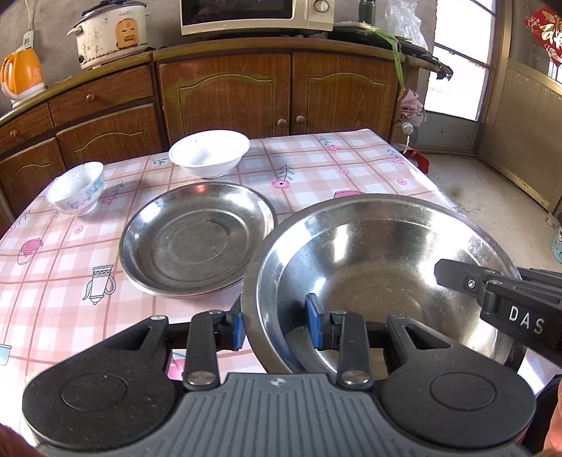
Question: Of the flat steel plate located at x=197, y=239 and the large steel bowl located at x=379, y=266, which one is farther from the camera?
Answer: flat steel plate

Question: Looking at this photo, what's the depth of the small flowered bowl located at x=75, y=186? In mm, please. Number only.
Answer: 396

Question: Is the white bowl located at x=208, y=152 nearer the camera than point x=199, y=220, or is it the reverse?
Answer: point x=199, y=220

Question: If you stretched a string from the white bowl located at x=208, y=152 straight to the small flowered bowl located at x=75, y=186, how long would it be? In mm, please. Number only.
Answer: 290

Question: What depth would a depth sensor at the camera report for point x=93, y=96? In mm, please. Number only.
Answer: 534

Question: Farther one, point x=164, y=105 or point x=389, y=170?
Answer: point x=164, y=105

